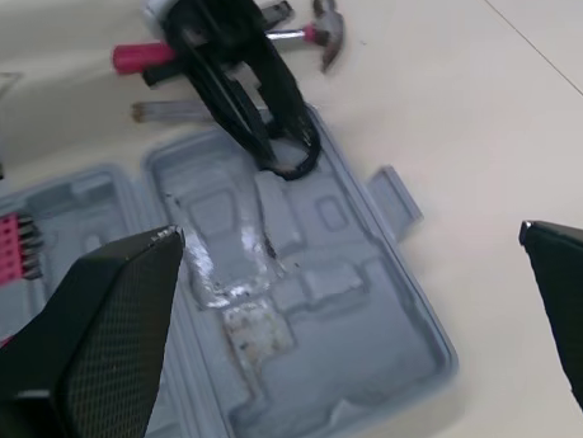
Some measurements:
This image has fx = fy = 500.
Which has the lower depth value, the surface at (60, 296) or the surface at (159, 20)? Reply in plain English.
Between the surface at (60, 296) and the surface at (159, 20), the one closer to the camera is the surface at (60, 296).
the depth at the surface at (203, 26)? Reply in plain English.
The surface at (203, 26) has a depth from the camera of 11.2 inches.
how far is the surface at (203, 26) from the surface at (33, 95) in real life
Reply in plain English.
Between the surface at (33, 95) and the surface at (203, 26), the distance is 6.8 inches.
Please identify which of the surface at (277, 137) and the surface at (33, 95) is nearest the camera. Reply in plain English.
Of the surface at (277, 137) and the surface at (33, 95), nearest the camera position is the surface at (277, 137).
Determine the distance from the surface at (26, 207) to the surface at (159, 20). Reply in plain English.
The vector from the surface at (26, 207) to the surface at (159, 20) has a length of 5.4 inches.
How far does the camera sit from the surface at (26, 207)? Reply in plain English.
From the viewpoint of this photo, the surface at (26, 207) is 12.0 inches away.
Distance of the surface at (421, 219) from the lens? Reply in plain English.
The camera is separated from the surface at (421, 219) by 11.1 inches.
